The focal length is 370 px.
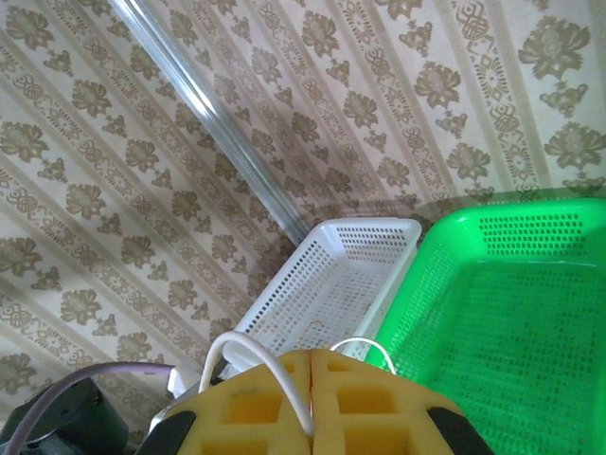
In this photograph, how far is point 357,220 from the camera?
0.733 m

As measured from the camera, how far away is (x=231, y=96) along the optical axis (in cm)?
78.5

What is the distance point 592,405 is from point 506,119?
0.355 meters

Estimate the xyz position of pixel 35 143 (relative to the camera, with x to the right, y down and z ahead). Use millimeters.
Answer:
(-470, -145, 635)

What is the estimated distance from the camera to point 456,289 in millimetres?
590

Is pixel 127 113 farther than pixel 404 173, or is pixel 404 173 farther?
pixel 127 113

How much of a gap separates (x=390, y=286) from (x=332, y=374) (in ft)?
1.609

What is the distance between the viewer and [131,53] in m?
0.739

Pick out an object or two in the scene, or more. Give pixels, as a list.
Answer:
- cream cable [282, 373]

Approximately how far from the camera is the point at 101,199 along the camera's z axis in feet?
2.305

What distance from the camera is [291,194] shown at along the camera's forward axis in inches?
36.67

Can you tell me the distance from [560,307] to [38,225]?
2.709 ft

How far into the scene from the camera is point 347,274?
0.784 metres

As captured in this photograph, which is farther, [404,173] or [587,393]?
[404,173]

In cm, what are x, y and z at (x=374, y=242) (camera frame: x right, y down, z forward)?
(13.4, 2.9, 72.4)

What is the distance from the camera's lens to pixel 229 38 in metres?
0.672

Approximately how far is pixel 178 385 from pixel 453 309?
1.470ft

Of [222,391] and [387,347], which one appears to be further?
[387,347]
